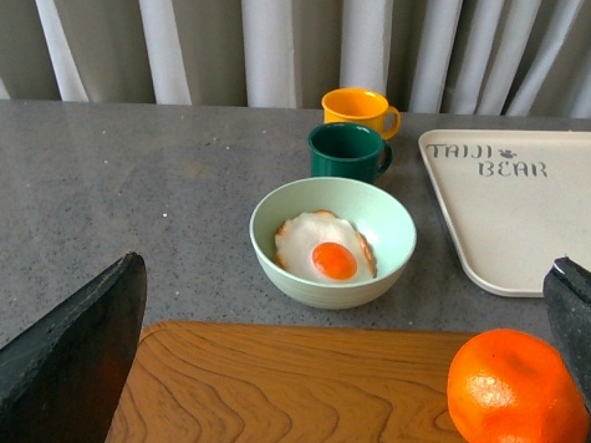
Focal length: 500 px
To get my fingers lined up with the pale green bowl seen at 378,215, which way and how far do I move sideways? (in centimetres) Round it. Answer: Right 6 cm
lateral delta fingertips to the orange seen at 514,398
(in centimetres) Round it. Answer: Right 11 cm
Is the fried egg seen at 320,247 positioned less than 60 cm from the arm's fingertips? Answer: Yes
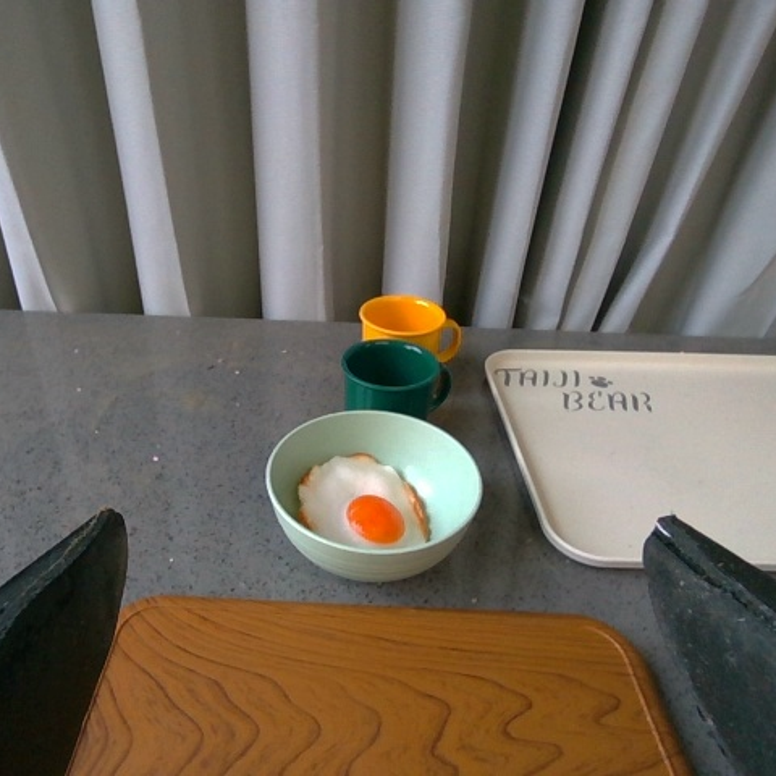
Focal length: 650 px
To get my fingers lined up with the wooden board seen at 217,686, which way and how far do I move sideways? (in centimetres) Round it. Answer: Left 6 cm
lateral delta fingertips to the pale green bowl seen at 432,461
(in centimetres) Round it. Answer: Right 7 cm
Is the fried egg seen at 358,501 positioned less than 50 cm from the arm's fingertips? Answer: Yes
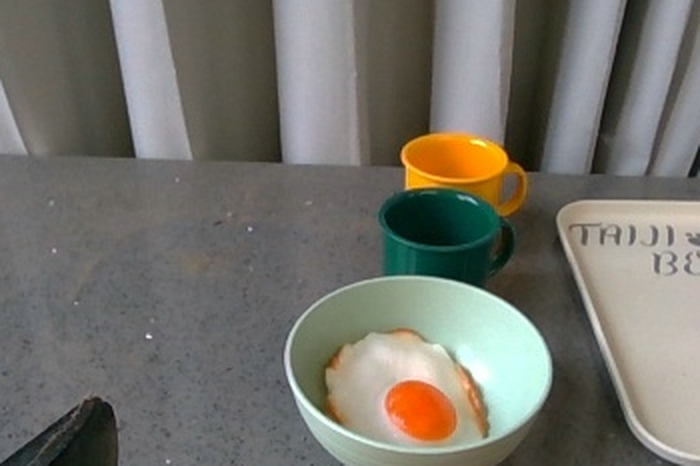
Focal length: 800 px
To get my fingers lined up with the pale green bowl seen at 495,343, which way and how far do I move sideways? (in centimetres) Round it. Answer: Right 7 cm
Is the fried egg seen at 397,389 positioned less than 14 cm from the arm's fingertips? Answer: No
